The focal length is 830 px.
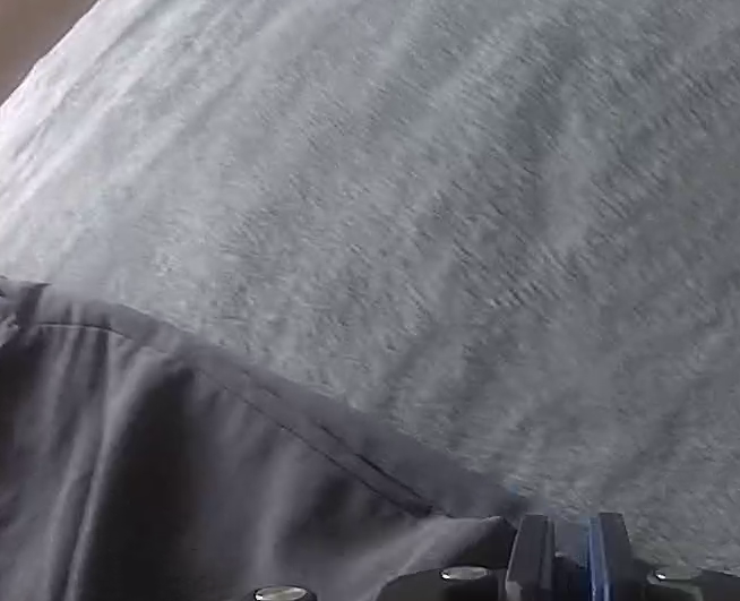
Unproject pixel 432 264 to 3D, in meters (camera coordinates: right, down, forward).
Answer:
(0.019, -0.011, 0.264)

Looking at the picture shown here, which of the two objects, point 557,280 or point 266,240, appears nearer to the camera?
point 557,280

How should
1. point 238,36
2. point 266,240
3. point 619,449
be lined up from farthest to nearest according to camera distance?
point 238,36 > point 266,240 > point 619,449

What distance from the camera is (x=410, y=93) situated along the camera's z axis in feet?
1.110

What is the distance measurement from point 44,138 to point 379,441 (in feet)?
1.773

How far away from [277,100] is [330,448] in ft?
0.755

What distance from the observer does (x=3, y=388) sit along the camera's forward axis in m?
0.363

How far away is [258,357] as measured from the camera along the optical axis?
0.293m

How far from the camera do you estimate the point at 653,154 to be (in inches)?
9.21

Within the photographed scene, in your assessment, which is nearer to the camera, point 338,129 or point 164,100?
point 338,129

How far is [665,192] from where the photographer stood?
22.1 centimetres

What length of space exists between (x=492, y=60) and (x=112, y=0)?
2.176 feet

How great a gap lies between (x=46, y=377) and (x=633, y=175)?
25.5 centimetres

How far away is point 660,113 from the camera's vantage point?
24.3 centimetres

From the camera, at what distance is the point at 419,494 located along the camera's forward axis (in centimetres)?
20.7

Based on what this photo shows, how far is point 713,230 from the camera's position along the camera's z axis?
20.4 centimetres

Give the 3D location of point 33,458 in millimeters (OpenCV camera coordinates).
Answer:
(-142, 62, 330)

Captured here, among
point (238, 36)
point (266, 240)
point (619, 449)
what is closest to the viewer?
point (619, 449)

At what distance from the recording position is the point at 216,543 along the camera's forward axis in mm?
237

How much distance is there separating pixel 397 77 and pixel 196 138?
141 mm

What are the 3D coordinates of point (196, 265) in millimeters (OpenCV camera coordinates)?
(-75, -15, 362)

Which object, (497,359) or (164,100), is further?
(164,100)

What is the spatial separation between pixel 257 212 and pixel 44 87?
0.543 metres
